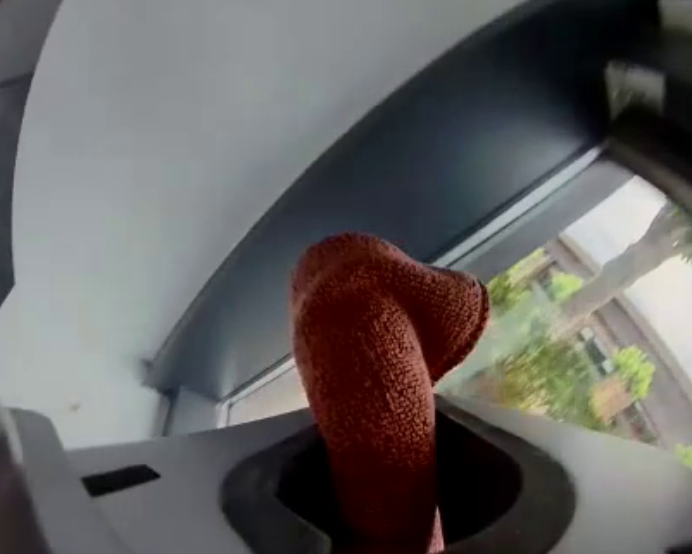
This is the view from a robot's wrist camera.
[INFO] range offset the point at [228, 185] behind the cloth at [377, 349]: 140 mm
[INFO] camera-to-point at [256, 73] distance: 156 mm
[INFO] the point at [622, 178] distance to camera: 125 mm
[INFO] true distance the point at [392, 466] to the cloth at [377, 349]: 35 mm
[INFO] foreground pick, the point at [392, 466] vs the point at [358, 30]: the point at [392, 466]
